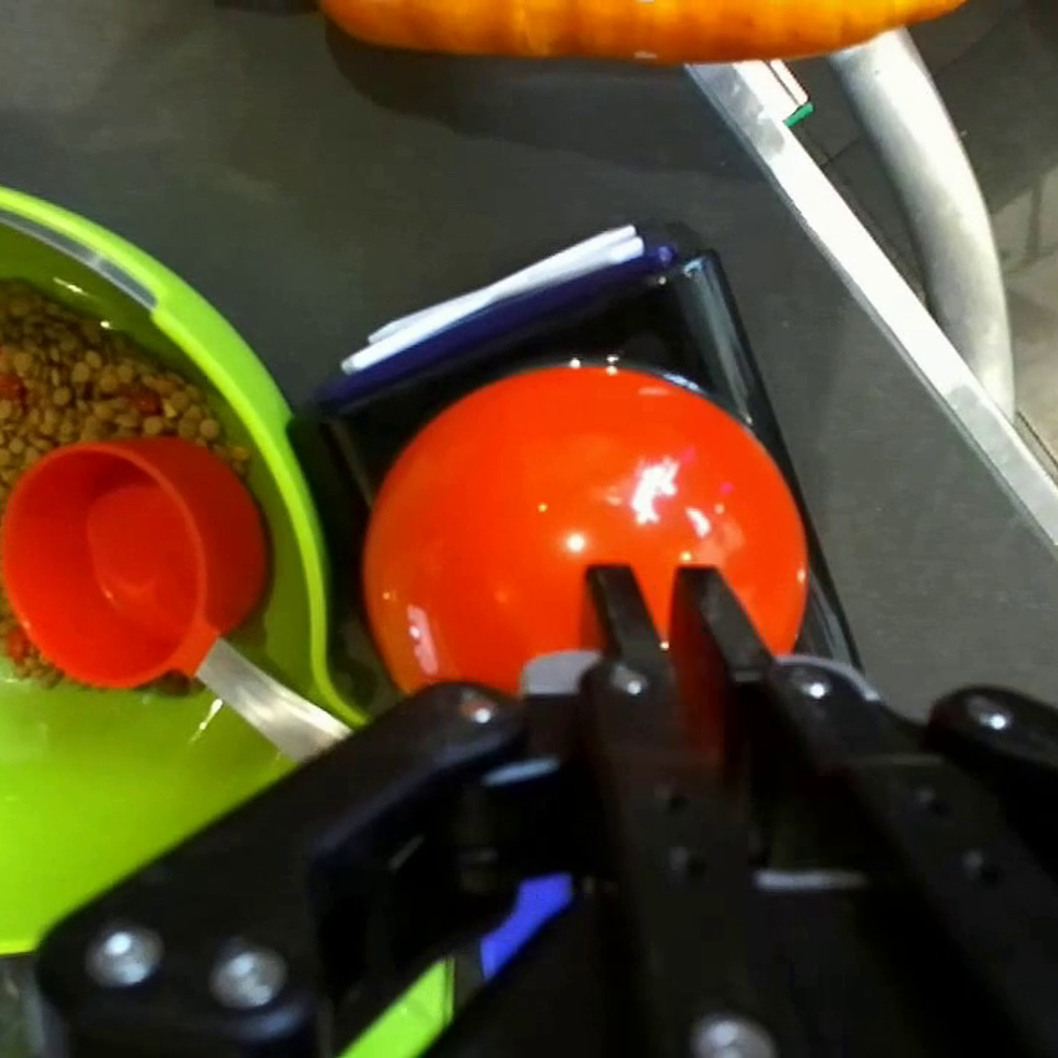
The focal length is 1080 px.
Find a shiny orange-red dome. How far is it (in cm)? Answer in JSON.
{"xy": [587, 468], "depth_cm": 17.8}
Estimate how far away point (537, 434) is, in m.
0.184
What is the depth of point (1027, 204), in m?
1.079
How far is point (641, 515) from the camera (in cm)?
17.4
